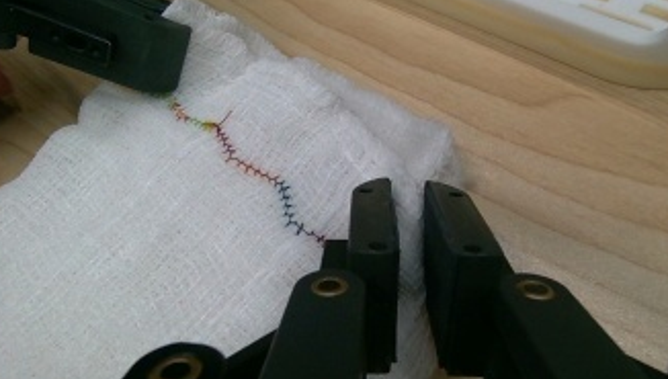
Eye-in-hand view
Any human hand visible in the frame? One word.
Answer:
No
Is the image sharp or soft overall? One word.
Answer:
Soft
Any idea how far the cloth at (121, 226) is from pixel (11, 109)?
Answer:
9.0 cm
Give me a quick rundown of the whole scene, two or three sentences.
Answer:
A piece of white gauzy cloth with a wavy line of multicolored stitching lies on a light wood-grain surface. Black gripper jaws come in from the bottom, and another dark mechanical part reaches in at the upper left. Part of a whitish object with a raised edge shows in the top right corner.
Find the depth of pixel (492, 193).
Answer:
11.6 cm
